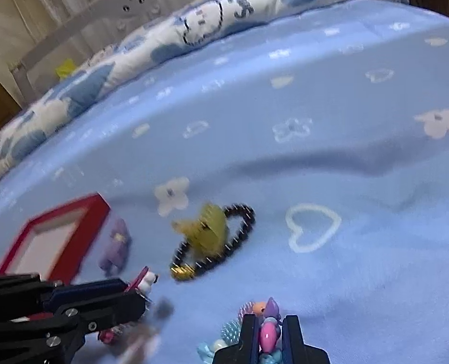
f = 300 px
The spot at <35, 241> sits 40.2 cm from the camera.
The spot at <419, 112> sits 22.1 cm from the camera.
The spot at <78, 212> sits 35.7 cm from the camera.
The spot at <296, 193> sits 21.4 cm from the camera.
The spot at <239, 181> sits 25.8 cm from the camera.
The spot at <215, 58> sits 68.0 cm from the camera.
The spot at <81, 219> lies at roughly 29.8 cm from the camera.
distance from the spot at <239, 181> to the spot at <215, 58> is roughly 52.0 cm
